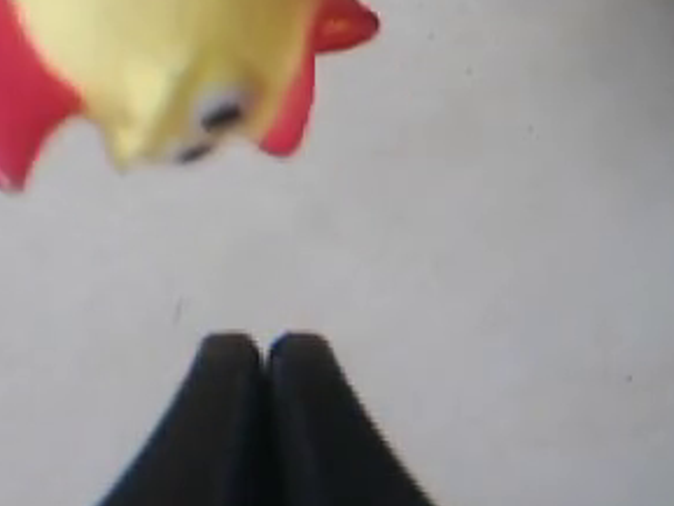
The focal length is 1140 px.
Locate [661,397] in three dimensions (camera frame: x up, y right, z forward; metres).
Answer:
(-0.039, 0.089, 0.334)

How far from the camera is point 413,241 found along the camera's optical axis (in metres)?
0.354

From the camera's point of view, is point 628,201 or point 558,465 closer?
point 558,465

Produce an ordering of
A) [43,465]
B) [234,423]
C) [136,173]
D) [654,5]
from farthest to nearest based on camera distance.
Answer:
1. [654,5]
2. [136,173]
3. [43,465]
4. [234,423]

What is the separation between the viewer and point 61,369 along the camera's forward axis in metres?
0.331

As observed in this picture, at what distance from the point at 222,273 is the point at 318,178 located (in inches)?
1.75

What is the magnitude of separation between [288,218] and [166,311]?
0.048 meters

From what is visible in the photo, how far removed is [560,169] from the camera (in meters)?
0.368

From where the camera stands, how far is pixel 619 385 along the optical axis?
335 millimetres

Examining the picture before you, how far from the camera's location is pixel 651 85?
1.263 ft

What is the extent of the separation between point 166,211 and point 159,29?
9.13 inches

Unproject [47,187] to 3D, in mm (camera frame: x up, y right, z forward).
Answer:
(20, -92, 359)

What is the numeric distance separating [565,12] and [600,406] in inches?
5.58

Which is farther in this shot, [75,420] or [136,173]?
[136,173]

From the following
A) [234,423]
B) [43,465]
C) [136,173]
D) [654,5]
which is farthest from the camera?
[654,5]

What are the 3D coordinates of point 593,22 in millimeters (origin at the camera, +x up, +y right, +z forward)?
(80, 88, 397)

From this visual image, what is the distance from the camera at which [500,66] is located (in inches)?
15.23

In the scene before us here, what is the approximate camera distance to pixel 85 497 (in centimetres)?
31.5

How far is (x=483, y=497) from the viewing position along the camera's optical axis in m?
0.319

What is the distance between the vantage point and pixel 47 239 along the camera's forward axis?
0.350m

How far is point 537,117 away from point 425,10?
2.22 inches

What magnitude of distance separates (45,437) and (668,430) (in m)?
0.170

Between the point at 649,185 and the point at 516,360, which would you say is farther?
the point at 649,185
